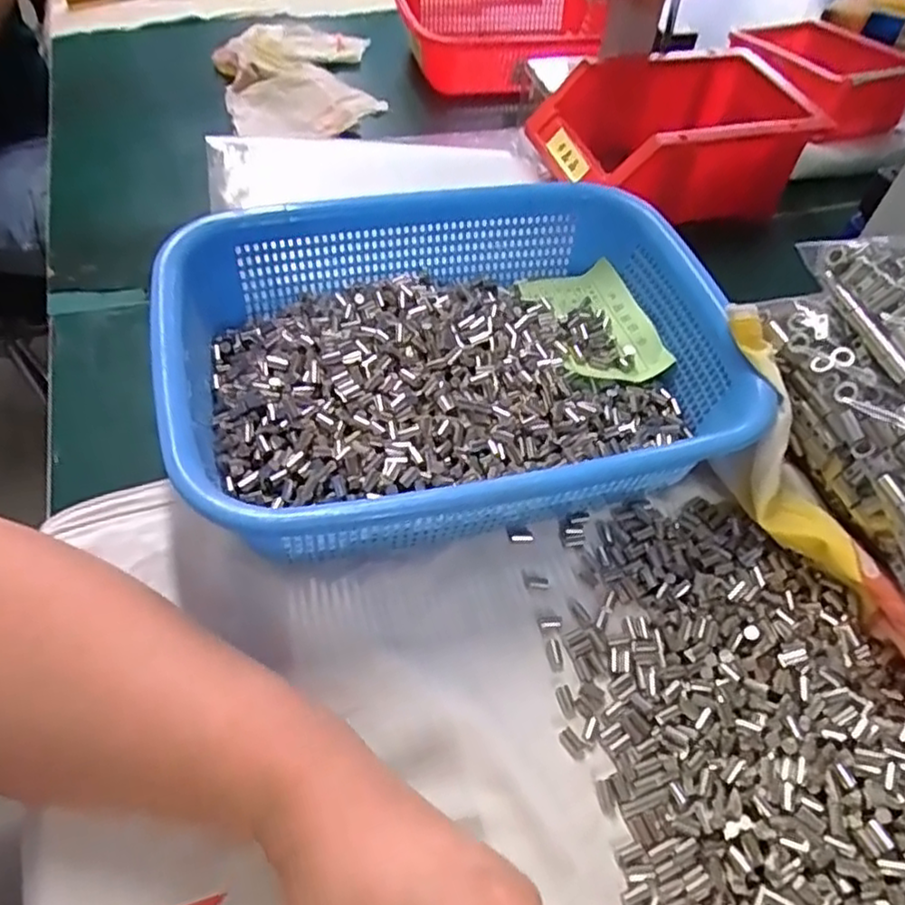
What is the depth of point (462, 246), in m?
0.333
